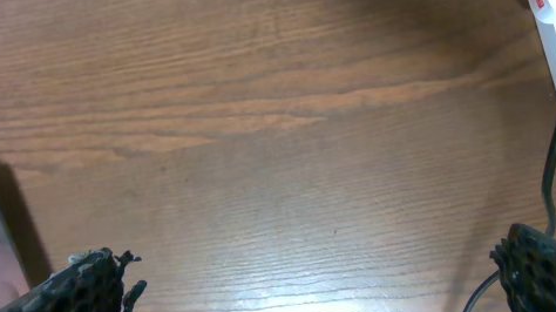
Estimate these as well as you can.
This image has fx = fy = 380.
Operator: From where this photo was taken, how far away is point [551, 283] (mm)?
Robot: 75 mm
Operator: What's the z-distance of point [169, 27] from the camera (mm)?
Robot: 373 mm
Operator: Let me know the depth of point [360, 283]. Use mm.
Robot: 335 mm
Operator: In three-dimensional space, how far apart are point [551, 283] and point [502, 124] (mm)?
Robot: 286 mm
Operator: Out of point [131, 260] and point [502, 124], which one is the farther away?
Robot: Point [131, 260]
